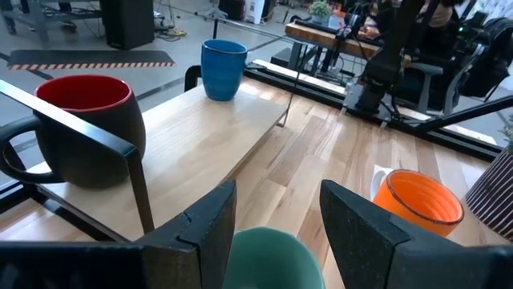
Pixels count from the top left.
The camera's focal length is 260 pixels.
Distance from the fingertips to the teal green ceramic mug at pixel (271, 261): 15.5 centimeters.
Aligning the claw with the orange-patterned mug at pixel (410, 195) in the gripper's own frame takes 19.0 centimeters right and 12.1 centimeters down.
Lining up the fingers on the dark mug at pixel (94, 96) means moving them 20.1 centimeters left and 0.8 centimeters up.
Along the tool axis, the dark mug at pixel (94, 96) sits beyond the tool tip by 20.4 centimeters.
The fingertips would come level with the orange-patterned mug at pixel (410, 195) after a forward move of 20.2 centimeters.
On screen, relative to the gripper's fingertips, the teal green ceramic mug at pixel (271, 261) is lower.
